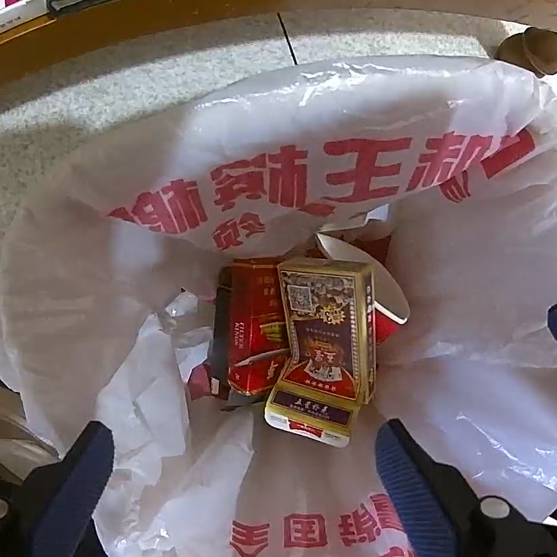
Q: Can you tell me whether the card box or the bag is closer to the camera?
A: The bag
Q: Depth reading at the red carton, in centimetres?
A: 26.4 cm
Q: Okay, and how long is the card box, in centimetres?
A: 11.1 cm
